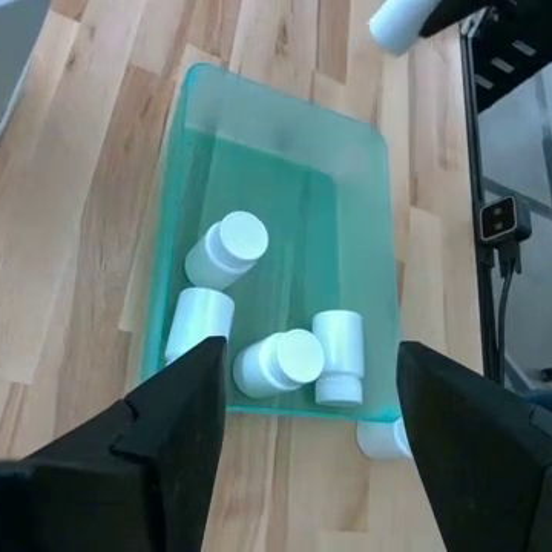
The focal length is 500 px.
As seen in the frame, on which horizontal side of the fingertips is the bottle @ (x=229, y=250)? Left.
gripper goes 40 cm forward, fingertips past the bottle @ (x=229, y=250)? Yes.
